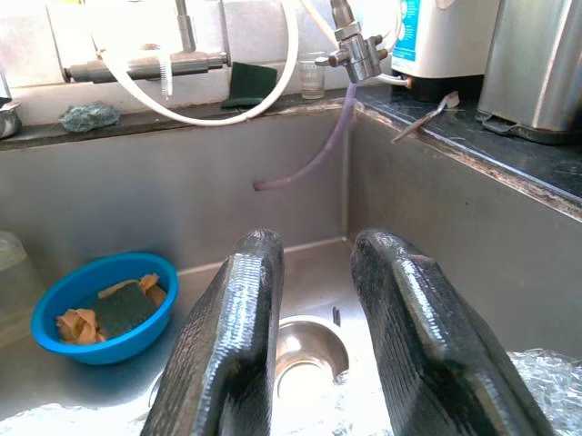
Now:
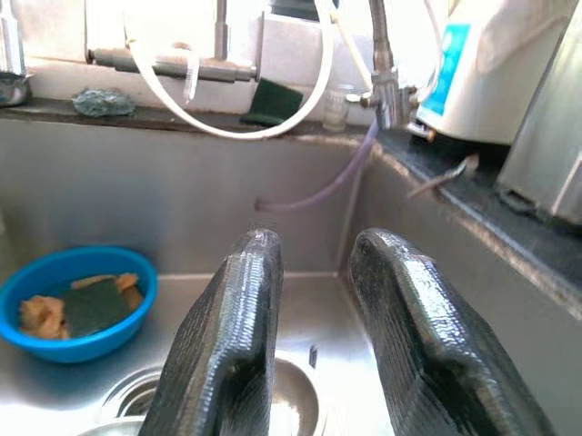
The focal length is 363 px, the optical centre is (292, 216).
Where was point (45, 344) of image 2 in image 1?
[87, 349]
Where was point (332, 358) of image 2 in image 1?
[355, 314]
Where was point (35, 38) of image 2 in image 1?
[13, 70]
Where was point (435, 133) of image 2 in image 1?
[412, 79]
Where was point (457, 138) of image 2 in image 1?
[433, 78]
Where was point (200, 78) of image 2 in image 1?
[174, 74]
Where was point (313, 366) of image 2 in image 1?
[338, 324]
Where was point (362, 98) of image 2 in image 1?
[330, 57]
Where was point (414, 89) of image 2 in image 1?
[379, 38]
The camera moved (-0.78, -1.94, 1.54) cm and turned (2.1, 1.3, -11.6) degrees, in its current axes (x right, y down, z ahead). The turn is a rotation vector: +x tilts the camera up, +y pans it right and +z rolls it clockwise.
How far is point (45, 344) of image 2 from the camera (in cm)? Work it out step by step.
In image 1: (87, 349)
Lens distortion: small
With the camera's turn undone = (87, 349) rotated by (-2.1, -1.3, 11.6) degrees = (49, 320)
Disparity in y = 320 - 344 = -24 px
Pixels from centre = 320 - 216 = 104 px
Depth = (focal length * move down - pixels from centre * move ahead) / disparity = (363 * (-1.94) - 104 * 1.54) / (-24) = (-704.22 - 160.16) / (-24) = -864.38 / (-24) = 36.0 cm
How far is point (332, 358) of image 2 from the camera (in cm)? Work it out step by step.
In image 1: (355, 314)
Lens distortion: small
With the camera's turn undone = (355, 314) rotated by (-2.1, -1.3, 11.6) degrees = (325, 338)
Disparity in y = 338 - 358 = -20 px
Pixels from centre = 338 - 216 = 122 px
Depth = (focal length * move down - pixels from centre * move ahead) / disparity = (363 * (-1.94) - 122 * 1.54) / (-20) = (-704.22 - 187.88) / (-20) = -892.1 / (-20) = 44.6 cm
